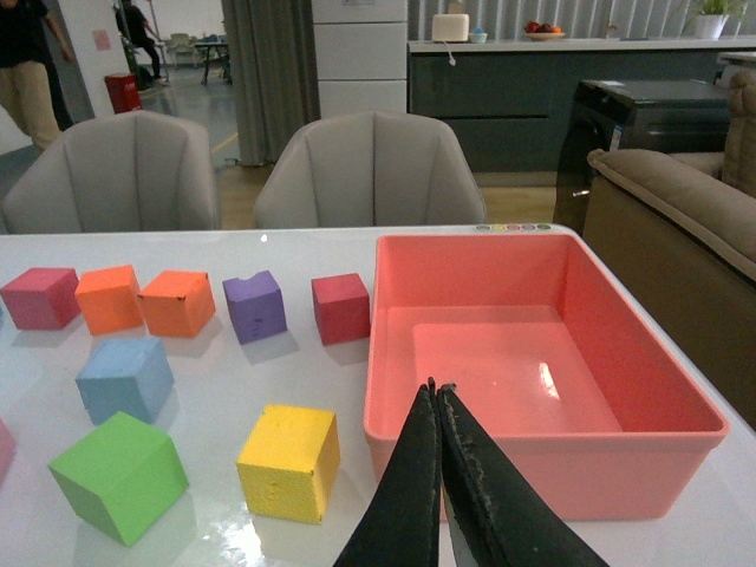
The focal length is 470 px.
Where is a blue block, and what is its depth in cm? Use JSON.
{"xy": [126, 377], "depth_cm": 42.9}
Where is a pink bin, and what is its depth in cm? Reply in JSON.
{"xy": [515, 318], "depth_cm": 60.2}
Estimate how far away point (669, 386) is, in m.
0.37
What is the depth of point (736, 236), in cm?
100.3
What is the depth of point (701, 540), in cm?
35.2
